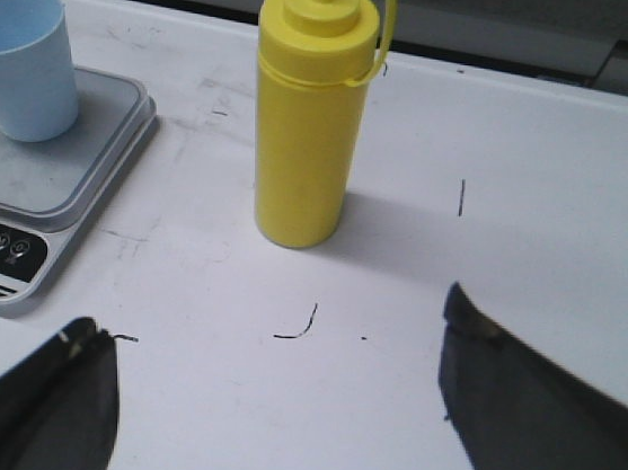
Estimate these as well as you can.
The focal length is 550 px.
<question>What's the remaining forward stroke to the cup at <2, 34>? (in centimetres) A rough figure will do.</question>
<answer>30 cm.</answer>
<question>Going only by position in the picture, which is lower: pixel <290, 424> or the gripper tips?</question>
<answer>Pixel <290, 424>.</answer>
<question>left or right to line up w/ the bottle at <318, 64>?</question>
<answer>Right.</answer>
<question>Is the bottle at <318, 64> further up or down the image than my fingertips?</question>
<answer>Up.</answer>
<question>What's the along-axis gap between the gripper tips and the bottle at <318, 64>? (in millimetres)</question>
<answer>176 mm.</answer>
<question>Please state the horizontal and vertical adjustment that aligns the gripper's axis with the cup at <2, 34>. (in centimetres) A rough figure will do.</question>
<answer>18 cm left / 4 cm up.</answer>
